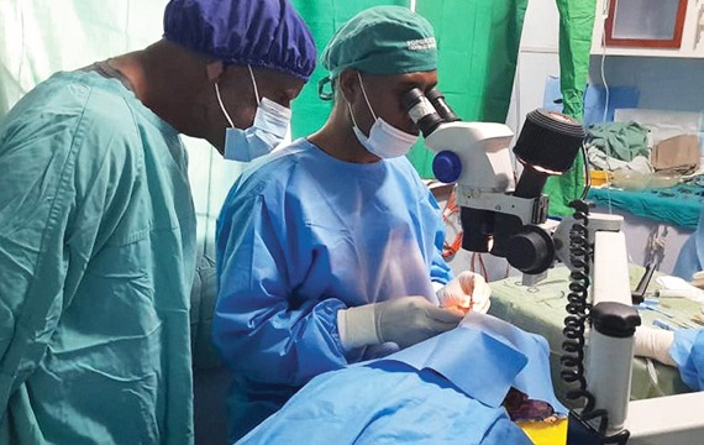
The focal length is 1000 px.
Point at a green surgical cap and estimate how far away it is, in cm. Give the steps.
Pixel: (382, 43)
Endpoints: (324, 50), (434, 38)
Size in pixels = √((434 − 324)² + (50 − 38)²) = 111 px
Real size ≈ 24.6 cm
Depth = focal length × real size ÷ size in pixels = 1000 × 24.6 ÷ 111 = 221.6 cm
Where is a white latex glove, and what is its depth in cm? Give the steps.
Pixel: (394, 322)
Endpoints: (339, 328), (462, 315)
Size in pixels = √((462 − 339)² + (328 − 315)²) = 124 px
Real size ≈ 25.9 cm
Depth = focal length × real size ÷ size in pixels = 1000 × 25.9 ÷ 124 = 208.9 cm
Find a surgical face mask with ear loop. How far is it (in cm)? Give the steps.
Pixel: (258, 131)
Endpoints: (231, 160), (277, 104)
Size in pixels = √((277 − 231)² + (160 − 104)²) = 72 px
Real size ≈ 14.6 cm
Depth = focal length × real size ÷ size in pixels = 1000 × 14.6 ÷ 72 = 202.8 cm
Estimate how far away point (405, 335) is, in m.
2.094
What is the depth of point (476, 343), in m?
1.918
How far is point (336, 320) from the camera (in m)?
2.100
